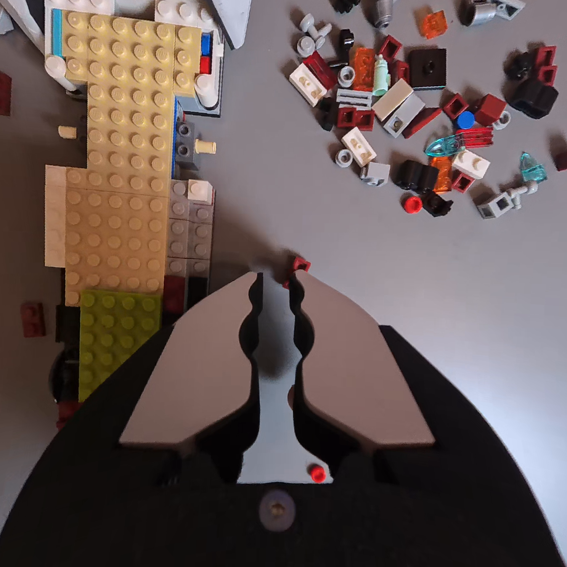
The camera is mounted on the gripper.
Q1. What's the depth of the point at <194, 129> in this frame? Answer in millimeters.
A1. 131 millimeters

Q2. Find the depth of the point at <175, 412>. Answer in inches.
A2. 2.7 inches

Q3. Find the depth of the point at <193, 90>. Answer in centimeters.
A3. 12.4 centimeters

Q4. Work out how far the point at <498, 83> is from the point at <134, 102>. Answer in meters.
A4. 0.163 meters

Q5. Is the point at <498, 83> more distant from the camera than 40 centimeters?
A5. Nope

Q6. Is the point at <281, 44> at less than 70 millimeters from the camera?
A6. Nope

